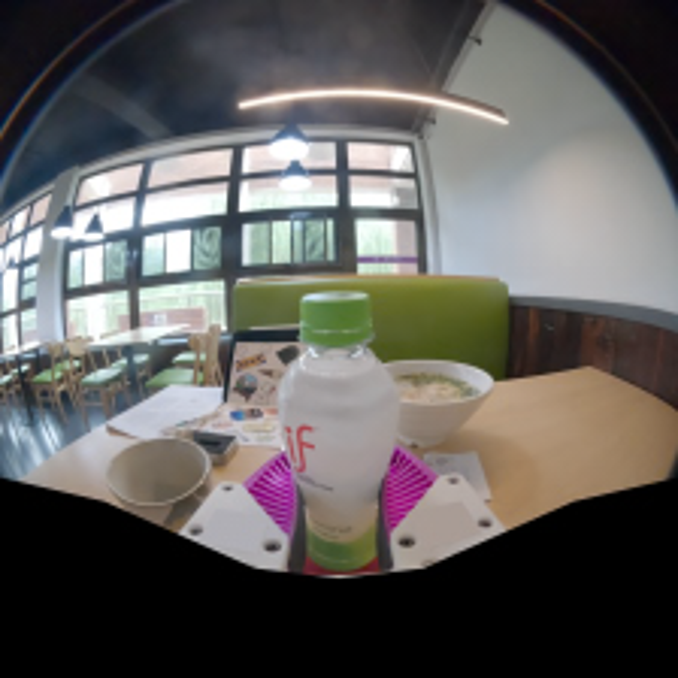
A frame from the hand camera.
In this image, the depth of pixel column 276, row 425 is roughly 0.44 meters.
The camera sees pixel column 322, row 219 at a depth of 2.88 meters.
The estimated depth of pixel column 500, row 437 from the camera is 0.33 meters.
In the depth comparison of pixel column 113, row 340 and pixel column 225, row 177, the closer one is pixel column 113, row 340.
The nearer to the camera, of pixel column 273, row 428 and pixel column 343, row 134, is pixel column 273, row 428.
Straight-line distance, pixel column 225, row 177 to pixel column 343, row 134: 1.57 meters.
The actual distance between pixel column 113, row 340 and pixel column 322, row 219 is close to 2.53 meters.
